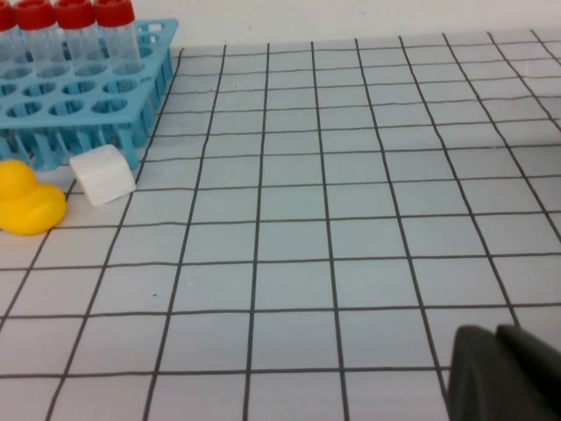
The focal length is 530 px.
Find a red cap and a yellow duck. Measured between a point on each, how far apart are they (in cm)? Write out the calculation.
Red cap: pixel (114, 13), depth ≈ 38.7 cm
Yellow duck: pixel (31, 205), depth ≈ 33.6 cm
Gap across the image ≈ 14.5 cm
Depth gap = 38.7 - 33.6 = 5.1 cm
Total distance = sqrt(gap across the image^2 + depth gap^2) = sqrt(14.5^2 + 5.1^2) = 15.4 cm
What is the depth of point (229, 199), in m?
0.37
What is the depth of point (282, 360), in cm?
26.7
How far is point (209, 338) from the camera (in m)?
0.28
